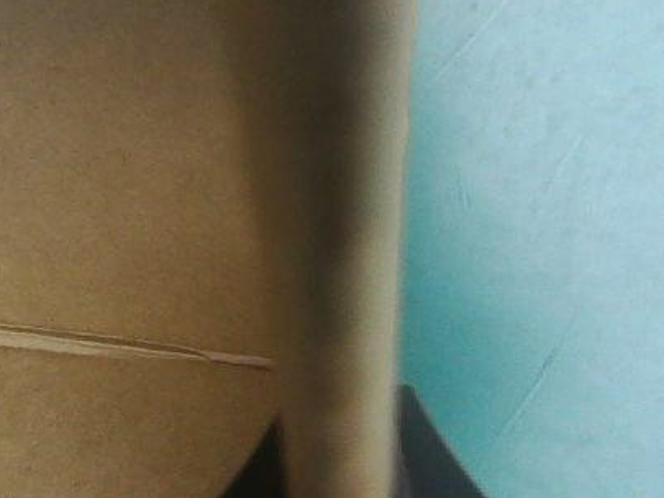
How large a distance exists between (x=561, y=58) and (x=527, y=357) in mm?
87

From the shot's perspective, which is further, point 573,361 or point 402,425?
point 573,361

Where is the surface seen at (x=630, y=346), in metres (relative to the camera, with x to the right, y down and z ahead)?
(0.085, 0.028, 0.230)

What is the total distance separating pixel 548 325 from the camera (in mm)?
233

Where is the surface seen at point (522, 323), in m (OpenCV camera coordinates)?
(0.055, 0.022, 0.234)

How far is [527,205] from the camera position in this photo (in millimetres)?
233

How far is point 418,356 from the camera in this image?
237mm

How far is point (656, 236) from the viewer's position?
9.02 inches

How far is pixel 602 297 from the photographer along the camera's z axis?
0.758ft

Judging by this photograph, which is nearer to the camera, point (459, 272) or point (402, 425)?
point (402, 425)

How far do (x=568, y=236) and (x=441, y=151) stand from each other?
0.04 metres

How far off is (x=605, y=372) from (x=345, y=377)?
76 millimetres

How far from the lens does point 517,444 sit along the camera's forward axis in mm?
235

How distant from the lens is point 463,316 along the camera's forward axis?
235mm

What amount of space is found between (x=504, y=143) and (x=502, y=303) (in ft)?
0.15

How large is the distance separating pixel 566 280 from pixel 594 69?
61 mm

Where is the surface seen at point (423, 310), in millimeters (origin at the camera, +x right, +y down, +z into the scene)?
(27, 18, 237)

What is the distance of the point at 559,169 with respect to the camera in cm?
23.2

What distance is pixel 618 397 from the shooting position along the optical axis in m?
0.23

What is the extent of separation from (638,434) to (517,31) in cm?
12.0
